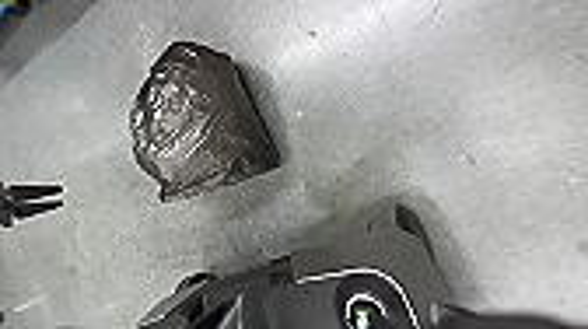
I'm wondering whether the black trash bag is less wide than 60 centimetres. Answer yes or no. yes
